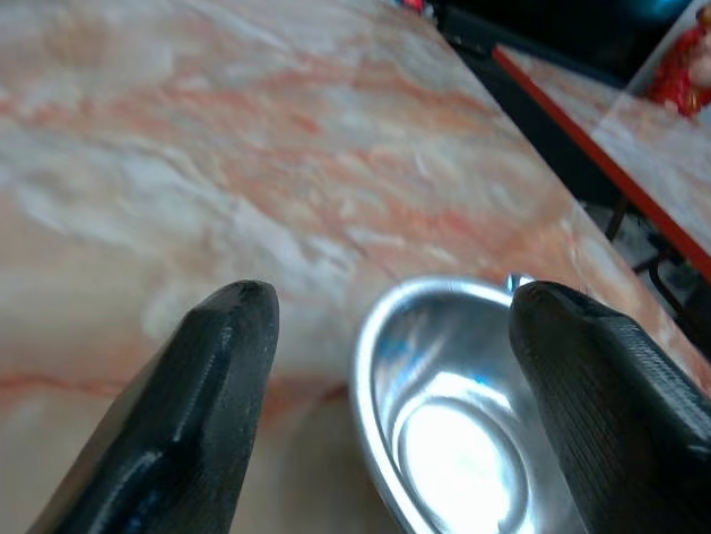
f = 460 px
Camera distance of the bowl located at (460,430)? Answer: 19.4 cm
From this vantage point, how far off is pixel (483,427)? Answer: 19.9 cm
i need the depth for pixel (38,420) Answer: 14.3 cm
